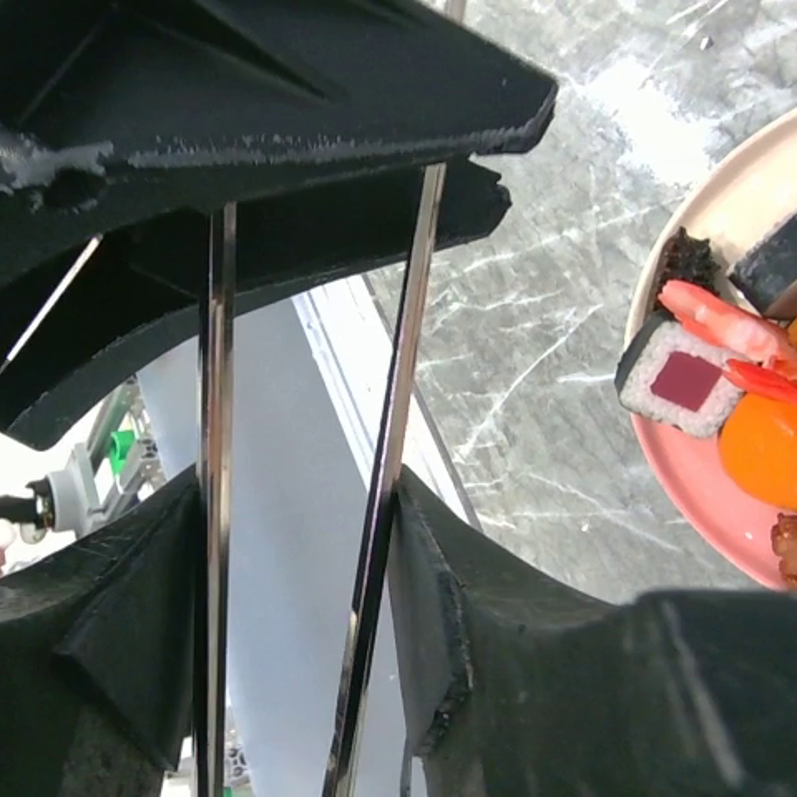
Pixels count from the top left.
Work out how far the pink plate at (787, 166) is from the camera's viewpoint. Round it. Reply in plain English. It's 26 centimetres away.
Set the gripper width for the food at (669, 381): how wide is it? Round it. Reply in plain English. About 5 centimetres, judging by the image.
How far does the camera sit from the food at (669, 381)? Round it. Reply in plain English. 27 centimetres from the camera.
